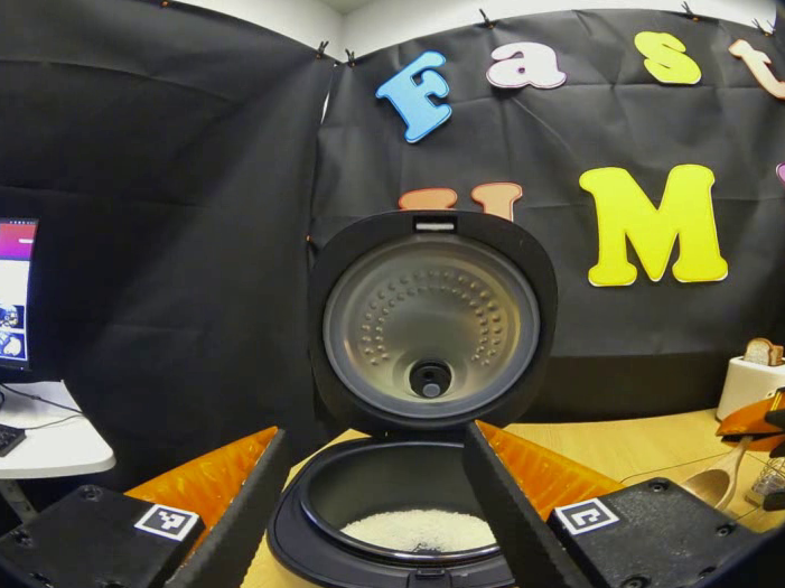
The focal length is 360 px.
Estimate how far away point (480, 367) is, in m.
0.321
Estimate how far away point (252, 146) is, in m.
0.887
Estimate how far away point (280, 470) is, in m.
0.122
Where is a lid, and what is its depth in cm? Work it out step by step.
Position in the image: (433, 279)
Edge pixels: (310, 323), (551, 323)
Size in pixels = 551 - 310 = 241 px
Physical size ≈ 21.7 cm
Depth = focal length * physical size / size in pixels = 360 * 21.7 / 241 = 32.4 cm
